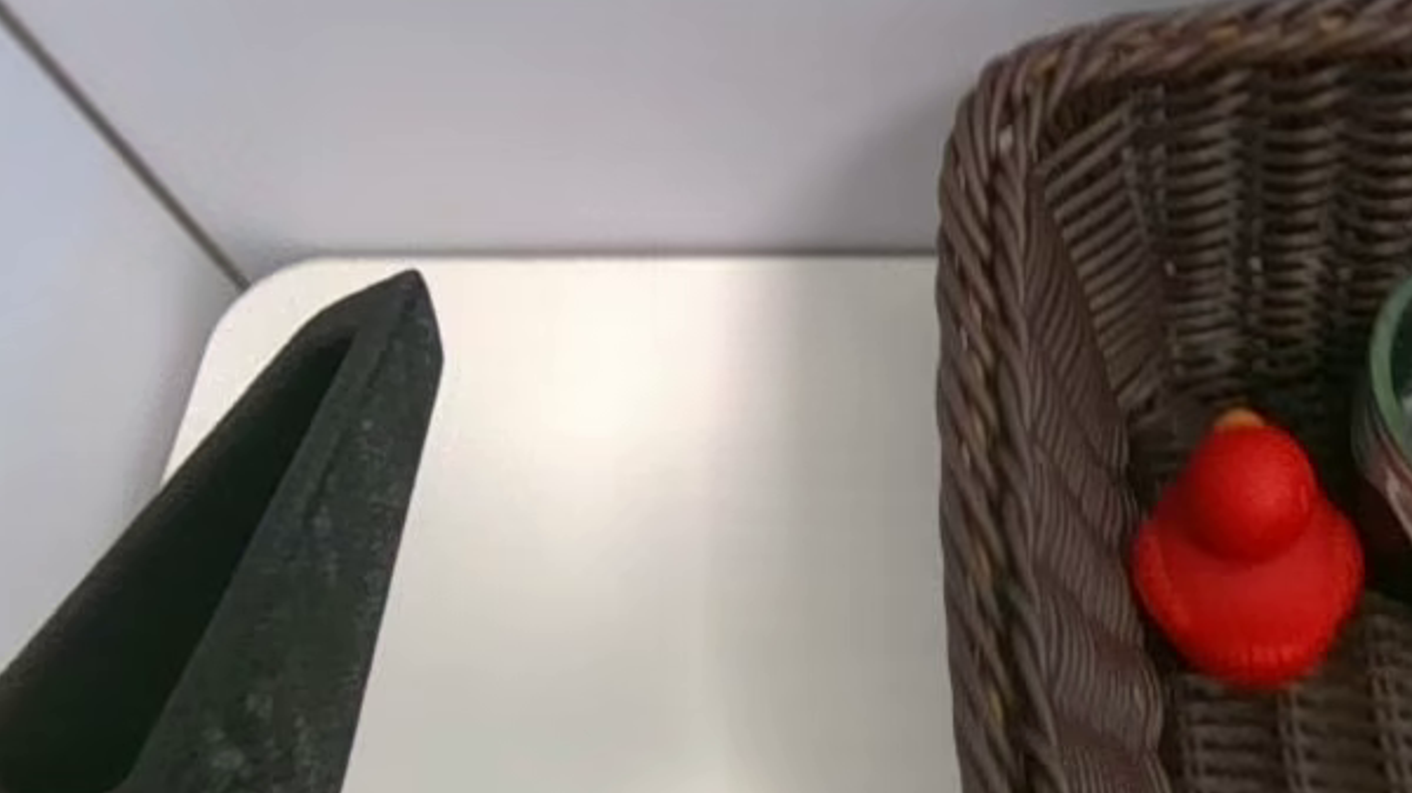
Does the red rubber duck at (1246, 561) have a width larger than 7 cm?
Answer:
No
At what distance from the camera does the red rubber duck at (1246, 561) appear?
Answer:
Roughly 30.4 cm.
